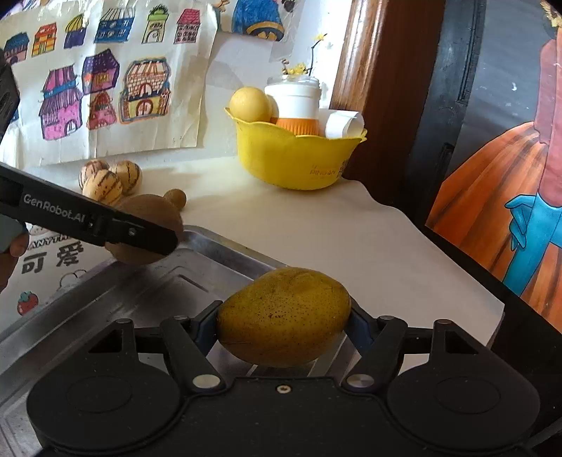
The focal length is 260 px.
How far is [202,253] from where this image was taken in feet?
0.779

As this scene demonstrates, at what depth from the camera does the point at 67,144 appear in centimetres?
27.3

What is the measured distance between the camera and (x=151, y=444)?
3.3 cm

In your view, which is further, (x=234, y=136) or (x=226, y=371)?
(x=234, y=136)

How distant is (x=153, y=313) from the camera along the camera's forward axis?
174 millimetres

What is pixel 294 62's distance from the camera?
15.16 inches

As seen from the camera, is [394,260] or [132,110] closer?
[394,260]

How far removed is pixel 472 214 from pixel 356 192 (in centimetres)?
30.3

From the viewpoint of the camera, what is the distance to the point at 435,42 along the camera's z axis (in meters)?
0.380

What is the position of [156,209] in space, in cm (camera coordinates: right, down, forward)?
(-8.7, -2.3, 16.5)

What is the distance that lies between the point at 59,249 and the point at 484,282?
0.755 metres

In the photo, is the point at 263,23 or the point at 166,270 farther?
the point at 263,23

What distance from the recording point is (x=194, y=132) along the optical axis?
401mm

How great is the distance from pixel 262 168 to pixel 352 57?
0.856 feet

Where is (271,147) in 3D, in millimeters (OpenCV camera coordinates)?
(-15, -119, 316)

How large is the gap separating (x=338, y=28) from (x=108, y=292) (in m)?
0.532

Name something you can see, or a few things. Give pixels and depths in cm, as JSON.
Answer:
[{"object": "mango", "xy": [283, 316], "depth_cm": 10.3}, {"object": "counter", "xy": [334, 232], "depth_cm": 30.9}, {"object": "tray", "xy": [105, 299], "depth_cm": 17.2}, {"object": "kiwi", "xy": [144, 208], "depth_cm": 16.0}, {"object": "bowl", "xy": [292, 158], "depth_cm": 32.2}, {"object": "striped melons", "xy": [109, 179], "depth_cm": 24.6}]

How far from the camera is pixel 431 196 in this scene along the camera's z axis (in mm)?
542
